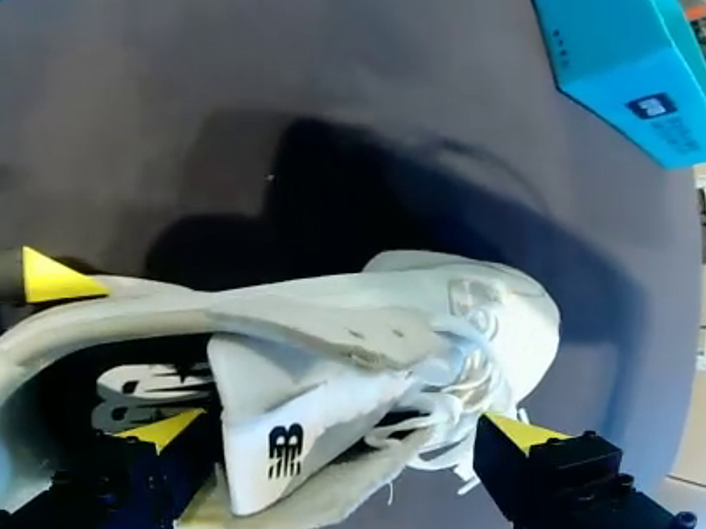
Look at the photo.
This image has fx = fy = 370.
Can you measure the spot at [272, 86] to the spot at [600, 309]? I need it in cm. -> Looks like 35.4 centimetres.
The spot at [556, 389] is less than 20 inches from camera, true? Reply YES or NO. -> YES
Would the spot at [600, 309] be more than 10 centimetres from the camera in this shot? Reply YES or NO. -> YES
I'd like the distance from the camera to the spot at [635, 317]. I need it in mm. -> About 357 millimetres.
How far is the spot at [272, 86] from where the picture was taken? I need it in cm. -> About 18.7 centimetres.
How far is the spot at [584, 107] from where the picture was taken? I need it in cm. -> Somewhere near 32.2 centimetres.
